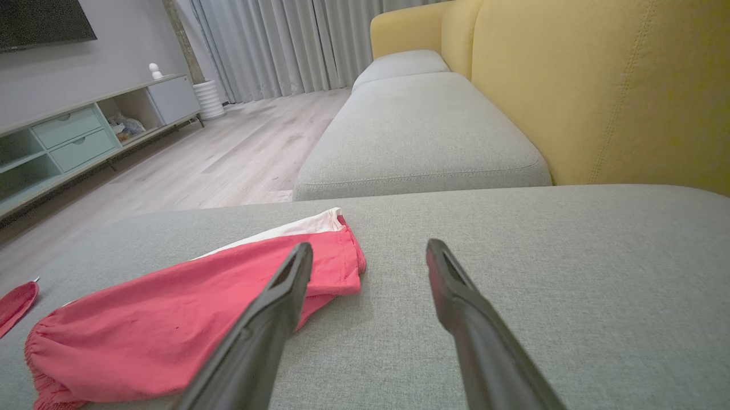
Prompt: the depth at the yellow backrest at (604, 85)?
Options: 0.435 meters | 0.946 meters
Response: 0.435 meters

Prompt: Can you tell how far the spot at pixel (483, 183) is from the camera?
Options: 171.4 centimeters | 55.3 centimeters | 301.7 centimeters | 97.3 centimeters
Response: 55.3 centimeters

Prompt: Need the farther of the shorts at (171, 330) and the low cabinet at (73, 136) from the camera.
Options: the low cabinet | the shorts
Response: the low cabinet

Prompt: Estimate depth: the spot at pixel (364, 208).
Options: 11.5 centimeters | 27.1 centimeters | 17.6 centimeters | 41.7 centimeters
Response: 41.7 centimeters

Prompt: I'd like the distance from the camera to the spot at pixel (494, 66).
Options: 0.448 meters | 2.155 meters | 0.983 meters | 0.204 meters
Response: 0.983 meters

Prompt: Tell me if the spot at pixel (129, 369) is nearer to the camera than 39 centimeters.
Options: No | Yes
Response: Yes

